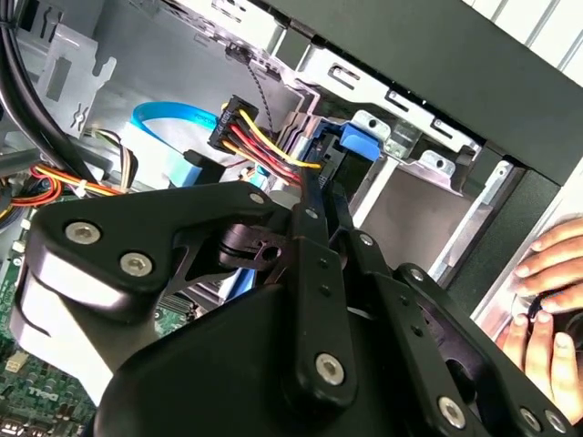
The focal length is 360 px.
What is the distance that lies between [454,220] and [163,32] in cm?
24.8

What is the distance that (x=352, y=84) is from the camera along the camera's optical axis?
0.14 meters

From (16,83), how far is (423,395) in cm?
20.2

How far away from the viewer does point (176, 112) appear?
0.564 feet

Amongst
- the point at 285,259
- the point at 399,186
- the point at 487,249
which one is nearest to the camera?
the point at 285,259

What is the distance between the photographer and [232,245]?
0.11 m

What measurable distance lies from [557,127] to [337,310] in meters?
0.13

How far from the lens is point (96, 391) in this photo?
6.4 centimetres

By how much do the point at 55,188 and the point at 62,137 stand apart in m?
0.08

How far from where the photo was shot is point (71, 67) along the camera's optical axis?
0.22 metres

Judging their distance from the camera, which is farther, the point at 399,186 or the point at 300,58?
the point at 399,186

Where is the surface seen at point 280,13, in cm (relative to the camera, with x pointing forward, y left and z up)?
(12.7, 0.4, 7.2)

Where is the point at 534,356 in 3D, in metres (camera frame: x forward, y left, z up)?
(0.347, -0.238, -0.137)

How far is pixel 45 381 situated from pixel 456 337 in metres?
0.38

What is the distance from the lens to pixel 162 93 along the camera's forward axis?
287 mm

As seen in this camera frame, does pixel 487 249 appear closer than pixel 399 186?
Yes

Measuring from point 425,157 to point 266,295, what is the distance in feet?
0.36

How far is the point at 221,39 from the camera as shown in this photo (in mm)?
257

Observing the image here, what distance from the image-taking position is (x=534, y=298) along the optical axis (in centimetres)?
37.2

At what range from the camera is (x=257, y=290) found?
0.09 m

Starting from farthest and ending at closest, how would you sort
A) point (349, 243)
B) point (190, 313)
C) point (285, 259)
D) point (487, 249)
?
point (190, 313) > point (487, 249) > point (349, 243) > point (285, 259)

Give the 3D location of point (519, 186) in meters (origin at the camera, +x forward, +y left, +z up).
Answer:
(0.150, -0.096, 0.013)

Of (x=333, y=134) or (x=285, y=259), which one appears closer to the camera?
(x=285, y=259)
